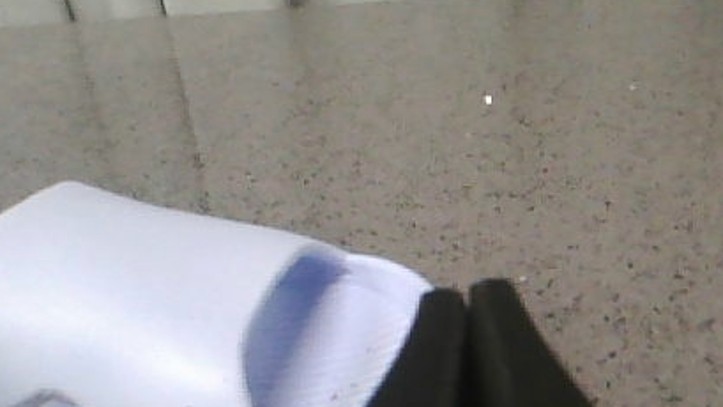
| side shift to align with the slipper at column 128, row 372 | Left: 3.1 inches. |
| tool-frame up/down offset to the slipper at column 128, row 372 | Down: 2.1 inches. |
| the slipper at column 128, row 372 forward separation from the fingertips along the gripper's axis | 2.7 inches. |
